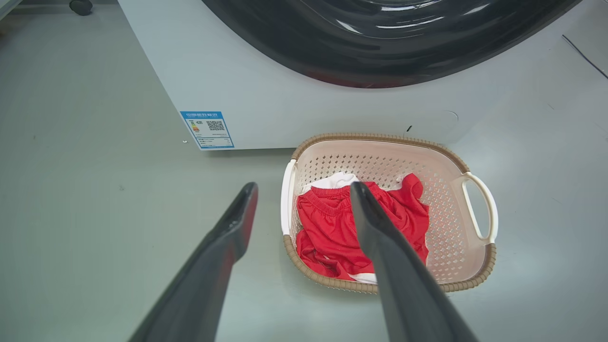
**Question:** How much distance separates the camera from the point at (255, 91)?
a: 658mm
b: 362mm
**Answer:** b: 362mm

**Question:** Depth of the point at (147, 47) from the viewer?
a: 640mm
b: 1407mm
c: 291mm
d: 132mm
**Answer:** c: 291mm

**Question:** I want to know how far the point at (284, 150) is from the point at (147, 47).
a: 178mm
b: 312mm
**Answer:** b: 312mm

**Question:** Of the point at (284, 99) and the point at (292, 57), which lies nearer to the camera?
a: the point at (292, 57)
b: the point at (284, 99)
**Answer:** a: the point at (292, 57)

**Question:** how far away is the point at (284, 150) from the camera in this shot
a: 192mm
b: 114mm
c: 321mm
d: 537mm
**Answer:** d: 537mm

